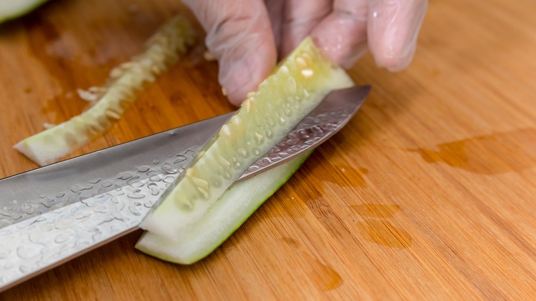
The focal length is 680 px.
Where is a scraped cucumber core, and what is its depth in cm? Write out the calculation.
Position in the image: (241, 151)
Endpoints: (152, 252), (324, 58)
Span in pixels = sqrt((324 - 152)^2 + (252 - 58)^2) = 259 px
Actual span: about 8.5 cm
Distance from the camera = focal length * actual span / span in pixels = 680 * 8.5 / 259 = 22.3 cm
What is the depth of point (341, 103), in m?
0.25
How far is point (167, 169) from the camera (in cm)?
21.6
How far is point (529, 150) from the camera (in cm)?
25.3
